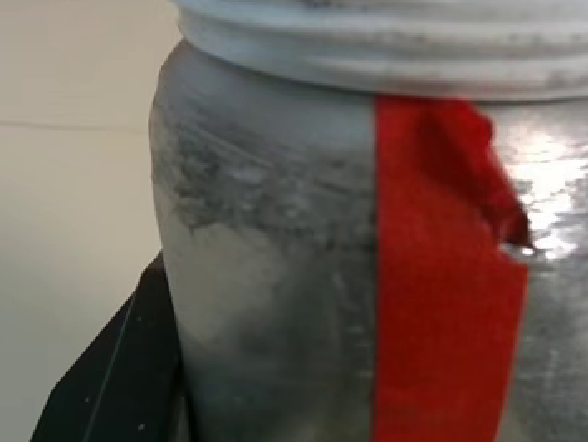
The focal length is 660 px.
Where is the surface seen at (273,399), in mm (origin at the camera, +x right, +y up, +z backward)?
(-2, -16, -57)

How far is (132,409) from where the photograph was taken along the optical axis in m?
0.061

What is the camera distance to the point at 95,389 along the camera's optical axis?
64mm

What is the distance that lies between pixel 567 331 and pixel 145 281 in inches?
1.81

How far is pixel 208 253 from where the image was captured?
0.189 ft

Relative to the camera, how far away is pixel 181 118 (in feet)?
0.191

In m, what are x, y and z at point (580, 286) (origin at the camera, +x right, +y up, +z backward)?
(0.024, -0.005, -0.053)

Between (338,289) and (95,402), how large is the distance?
2.7cm

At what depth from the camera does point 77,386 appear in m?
0.064

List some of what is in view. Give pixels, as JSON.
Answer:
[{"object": "open jar", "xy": [422, 313]}]

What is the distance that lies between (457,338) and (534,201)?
1.3cm

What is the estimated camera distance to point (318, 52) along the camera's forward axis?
51 millimetres

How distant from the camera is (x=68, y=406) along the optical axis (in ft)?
0.204

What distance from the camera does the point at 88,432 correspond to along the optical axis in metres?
0.060
